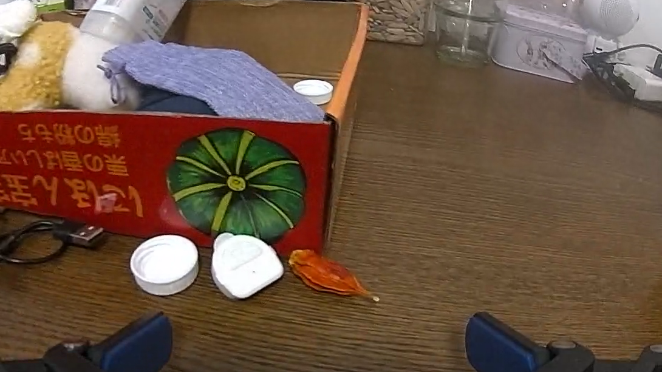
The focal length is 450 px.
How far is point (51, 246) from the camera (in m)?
0.202
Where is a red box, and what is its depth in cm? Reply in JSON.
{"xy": [34, 165], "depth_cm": 18.8}
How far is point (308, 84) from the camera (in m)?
0.348
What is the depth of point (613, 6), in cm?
43.6
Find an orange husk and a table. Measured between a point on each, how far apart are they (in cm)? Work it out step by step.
Orange husk: pixel (329, 272), depth ≈ 18.5 cm
Table: pixel (502, 196), depth ≈ 25.3 cm
Offset in the image plane ≈ 10.9 cm
Depth offset = 25.3 - 18.5 = 6.8 cm
Total distance = √(offset in the image plane² + depth offset²) = √(10.9² + 6.8²) = 12.8 cm
